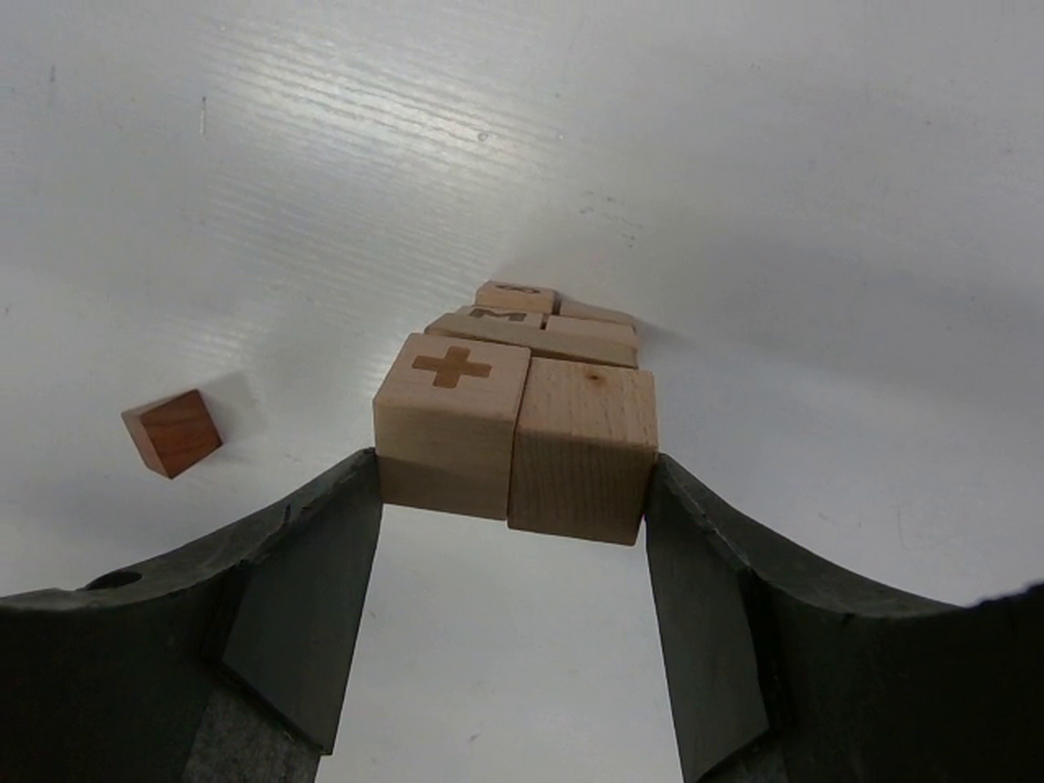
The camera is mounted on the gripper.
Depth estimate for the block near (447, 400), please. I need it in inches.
Roughly 5.2 inches from the viewpoint.
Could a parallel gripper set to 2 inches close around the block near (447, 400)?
yes
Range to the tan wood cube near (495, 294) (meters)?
Its depth is about 0.245 meters.
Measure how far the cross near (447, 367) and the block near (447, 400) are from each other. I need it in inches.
Looks like 0.5 inches.
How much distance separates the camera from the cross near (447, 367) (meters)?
0.143 meters or so.
